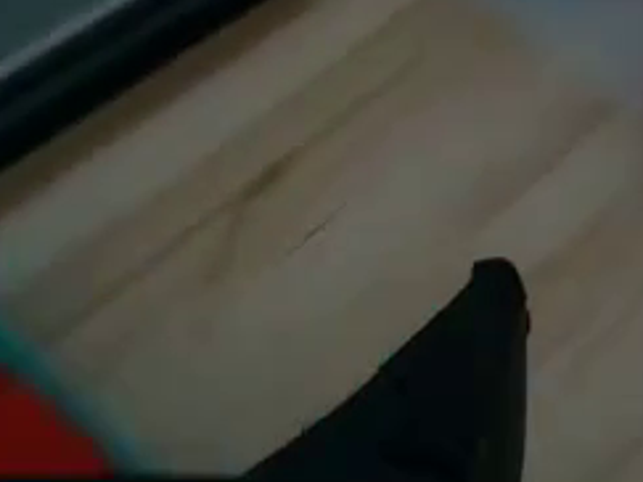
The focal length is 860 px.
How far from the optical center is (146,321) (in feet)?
0.99

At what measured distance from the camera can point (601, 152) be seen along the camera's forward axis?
30.5cm

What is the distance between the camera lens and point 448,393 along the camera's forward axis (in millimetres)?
71

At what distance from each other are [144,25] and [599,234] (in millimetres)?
182

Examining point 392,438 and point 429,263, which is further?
point 429,263

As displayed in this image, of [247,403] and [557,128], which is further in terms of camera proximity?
[557,128]

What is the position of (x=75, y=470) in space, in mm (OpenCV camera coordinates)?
(-61, 58, 248)

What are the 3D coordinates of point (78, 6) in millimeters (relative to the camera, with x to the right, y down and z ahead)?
(-375, -373, 1443)

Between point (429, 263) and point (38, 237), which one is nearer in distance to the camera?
point (429, 263)

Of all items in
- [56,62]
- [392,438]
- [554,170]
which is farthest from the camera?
[56,62]

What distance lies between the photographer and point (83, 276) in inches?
12.30

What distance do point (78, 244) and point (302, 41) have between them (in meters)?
0.11

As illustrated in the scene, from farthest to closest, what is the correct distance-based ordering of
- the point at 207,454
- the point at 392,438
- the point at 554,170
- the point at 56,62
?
1. the point at 56,62
2. the point at 554,170
3. the point at 207,454
4. the point at 392,438

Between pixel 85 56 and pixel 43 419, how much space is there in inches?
5.27

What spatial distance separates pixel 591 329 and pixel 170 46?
0.617 ft

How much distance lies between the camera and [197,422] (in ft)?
0.94

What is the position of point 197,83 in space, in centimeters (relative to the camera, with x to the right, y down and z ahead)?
(-4.5, -6.0, 33.8)

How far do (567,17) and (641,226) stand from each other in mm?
83

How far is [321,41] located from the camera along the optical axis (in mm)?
340

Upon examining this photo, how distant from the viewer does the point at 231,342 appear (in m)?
0.30

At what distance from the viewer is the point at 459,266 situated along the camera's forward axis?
0.30m

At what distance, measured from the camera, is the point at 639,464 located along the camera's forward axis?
0.860 feet

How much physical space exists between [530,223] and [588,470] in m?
0.09
